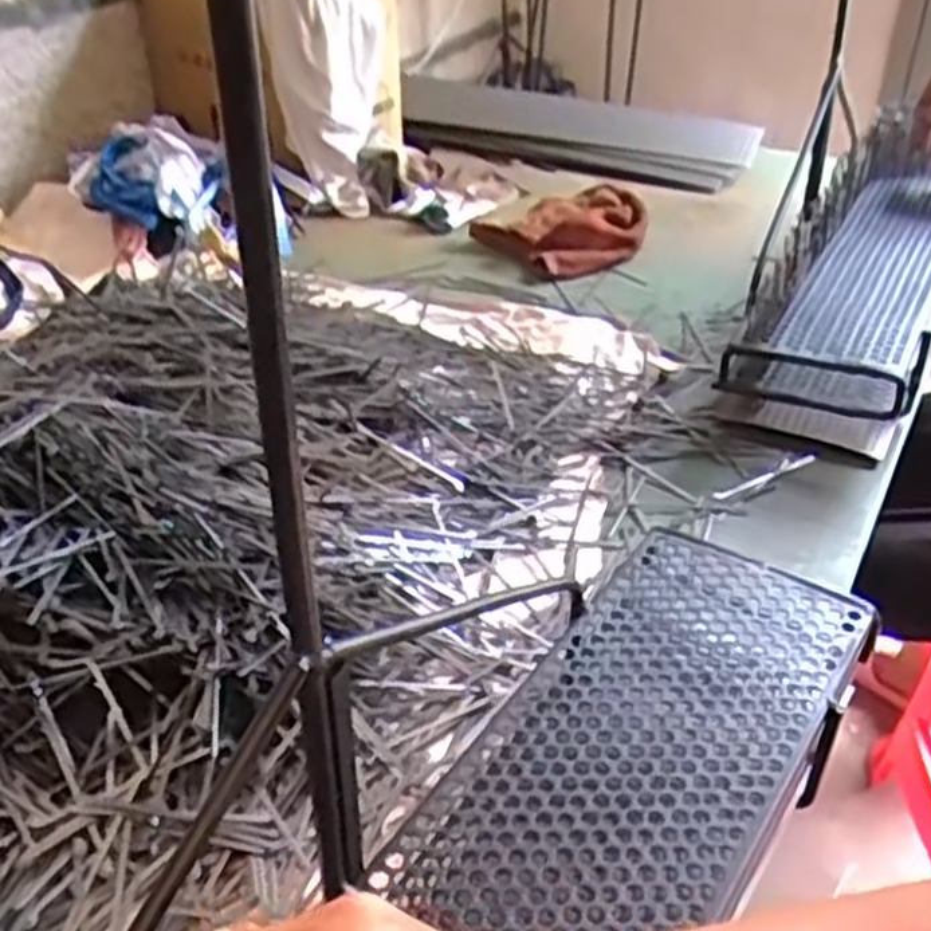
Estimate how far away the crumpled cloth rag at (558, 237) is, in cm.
116.2
